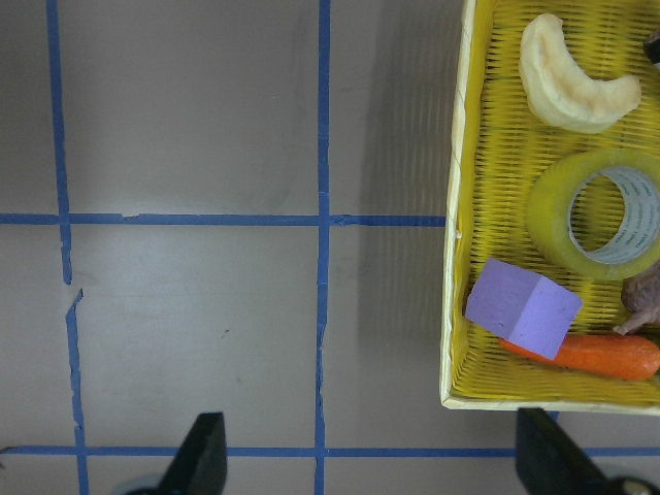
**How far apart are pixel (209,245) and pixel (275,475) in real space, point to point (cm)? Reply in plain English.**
Roughly 24.8 cm in a straight line.

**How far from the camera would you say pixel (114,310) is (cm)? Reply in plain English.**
That's 46.6 cm.

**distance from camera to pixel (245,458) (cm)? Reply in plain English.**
Around 49.2 cm.

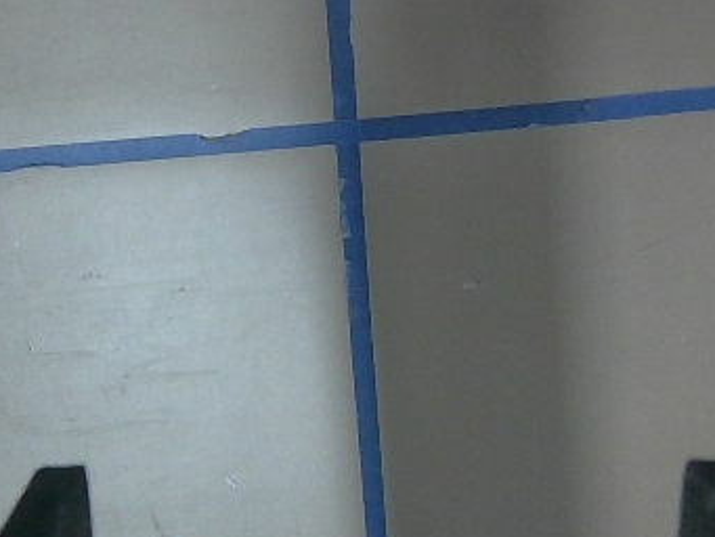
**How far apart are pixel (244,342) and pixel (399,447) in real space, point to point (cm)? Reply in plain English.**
Roughly 8.8 cm in a straight line.

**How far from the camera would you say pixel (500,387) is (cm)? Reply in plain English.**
That's 45.4 cm.

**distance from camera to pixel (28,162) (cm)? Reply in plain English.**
Around 41.6 cm.

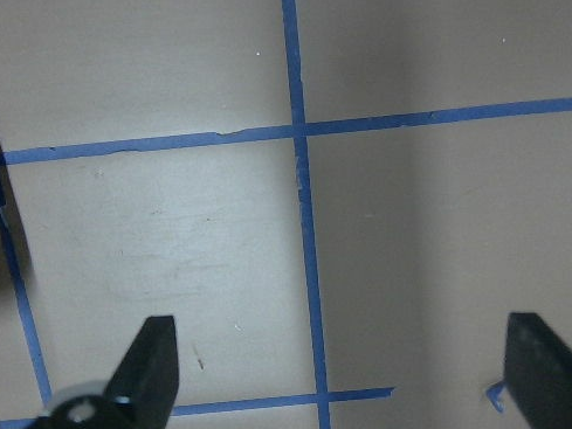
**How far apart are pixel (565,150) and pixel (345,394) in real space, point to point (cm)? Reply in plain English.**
Roughly 27.4 cm in a straight line.

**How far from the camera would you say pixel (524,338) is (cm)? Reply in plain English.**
That's 13.2 cm.

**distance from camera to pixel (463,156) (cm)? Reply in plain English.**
Around 41.9 cm.

